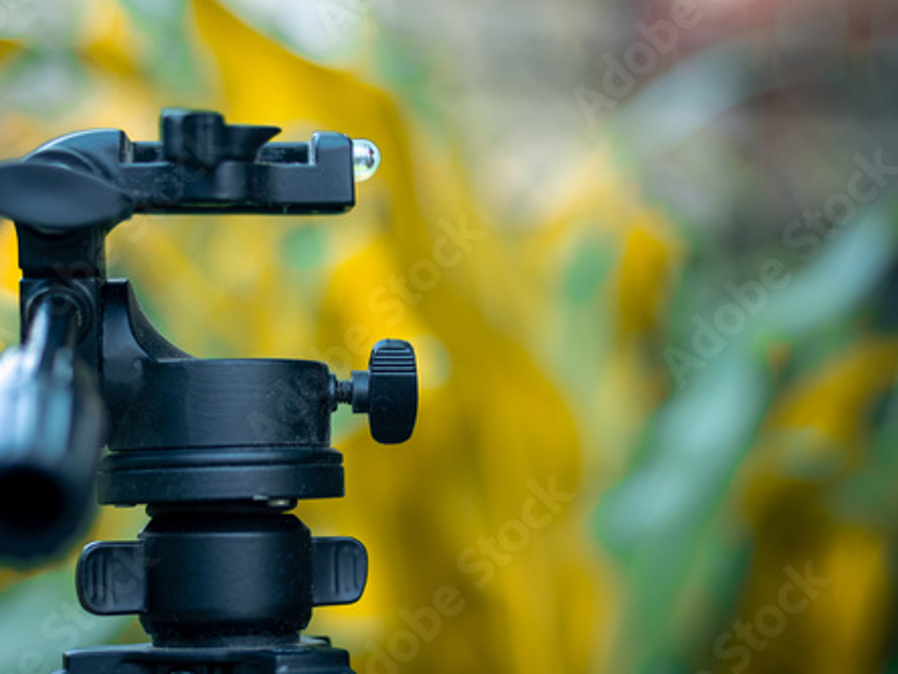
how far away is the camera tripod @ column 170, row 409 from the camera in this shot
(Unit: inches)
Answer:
Approximately 18 in.
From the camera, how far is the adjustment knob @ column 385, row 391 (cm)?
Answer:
I'd say 47 cm.
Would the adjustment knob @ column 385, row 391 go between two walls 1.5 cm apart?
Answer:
No.
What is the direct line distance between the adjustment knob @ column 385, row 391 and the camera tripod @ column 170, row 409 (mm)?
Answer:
About 53 mm.
